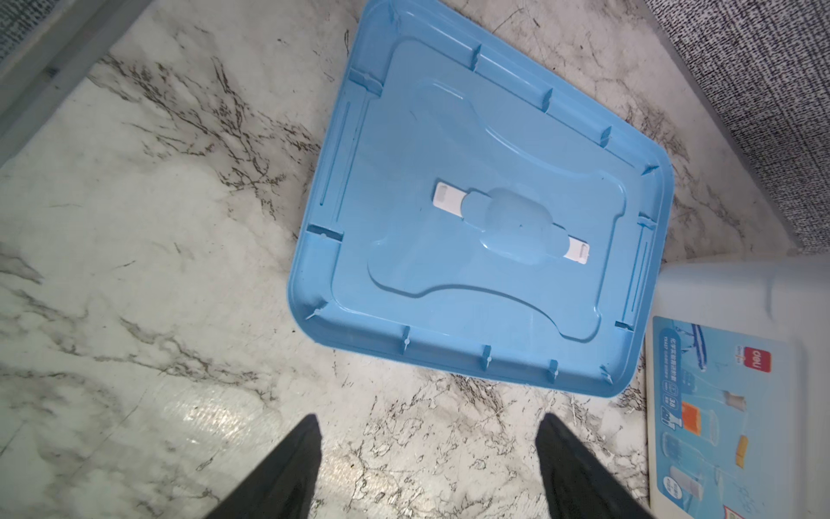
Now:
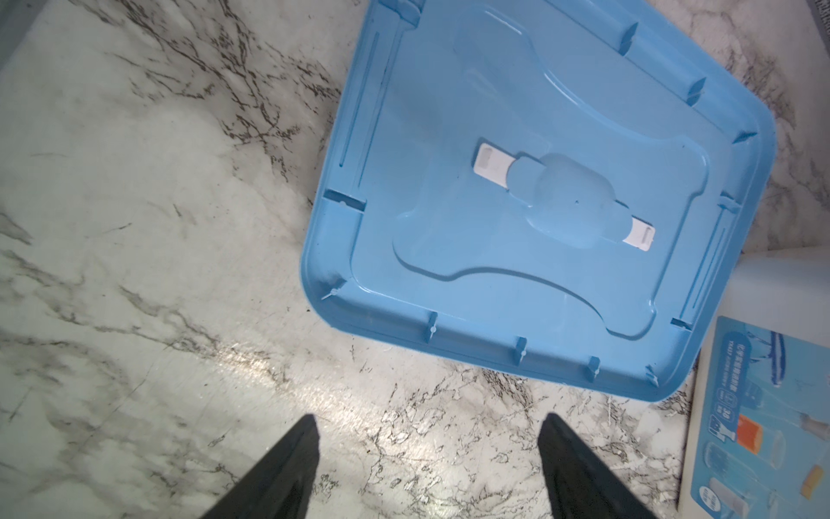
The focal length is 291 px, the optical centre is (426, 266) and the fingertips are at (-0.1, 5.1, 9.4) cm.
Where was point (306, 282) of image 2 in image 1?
[292, 304]
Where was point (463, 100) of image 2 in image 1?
[420, 148]
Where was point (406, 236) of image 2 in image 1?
[379, 261]
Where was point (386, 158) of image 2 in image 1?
[360, 197]
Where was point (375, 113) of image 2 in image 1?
[349, 161]
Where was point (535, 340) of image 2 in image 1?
[499, 347]
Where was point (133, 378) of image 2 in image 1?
[126, 405]
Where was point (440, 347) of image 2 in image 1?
[414, 358]
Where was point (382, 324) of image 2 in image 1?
[362, 340]
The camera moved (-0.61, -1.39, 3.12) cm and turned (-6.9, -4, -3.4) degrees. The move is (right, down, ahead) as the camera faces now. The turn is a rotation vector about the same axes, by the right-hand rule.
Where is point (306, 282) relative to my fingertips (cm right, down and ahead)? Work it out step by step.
In image 1: (292, 304)
Lens distortion: small, but non-square pixels can throw off triangulation
Depth by eye ~ 16.8 cm
Right of the camera = (x - centre x) * depth / focal length = (306 - 426) * 16.8 / 291 = -6.9 cm
Down from the camera = (y - centre y) * depth / focal length = (282 - 266) * 16.8 / 291 = 0.9 cm
From the fingertips = (right, down, depth) - fingertips = (-6.9, 0.9, 16.8) - (-0.1, 5.1, 9.4) = (-6.8, -4.2, 7.4) cm
Between the fingers? no
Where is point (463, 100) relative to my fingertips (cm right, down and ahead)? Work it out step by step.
In image 1: (420, 148)
Lens distortion: small
With the camera's turn undone = (420, 148) rotated by (6.9, 4, 3.4) degrees = (449, 105)
Parallax in x = 449 - 463 = -14 px
Pixels from centre = 449 - 426 = 23 px
Depth = (focal length * move right - pixels from centre * move ahead) / parallax = (291 * (-0.61) - 23 * 3.12) / (-14) = (-177.51 - 71.76) / (-14) = -249.27 / (-14) = 17.8 cm
Right of the camera ~ 2.2 cm
Down from the camera ~ -9.5 cm
From the fingertips = (right, down, depth) - fingertips = (2.2, -9.5, 17.8) - (-0.1, 5.1, 9.4) = (2.3, -14.6, 8.4) cm
Between the fingers? no
